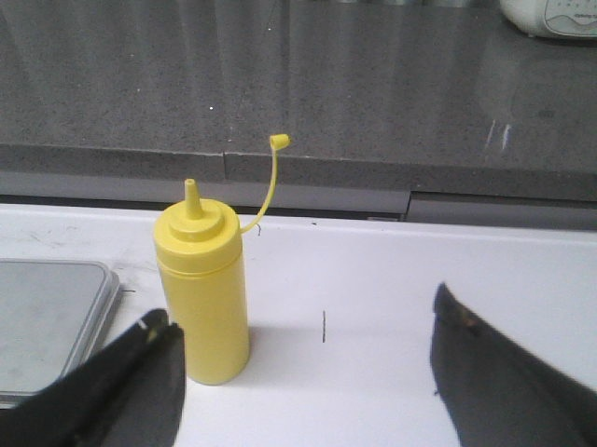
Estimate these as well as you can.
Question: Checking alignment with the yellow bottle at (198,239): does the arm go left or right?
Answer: left

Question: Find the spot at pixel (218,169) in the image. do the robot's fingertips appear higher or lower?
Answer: lower

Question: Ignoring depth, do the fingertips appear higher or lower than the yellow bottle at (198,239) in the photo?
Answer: lower

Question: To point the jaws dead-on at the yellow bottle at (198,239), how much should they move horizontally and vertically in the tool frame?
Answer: left by 6.9 cm / down by 5.4 cm

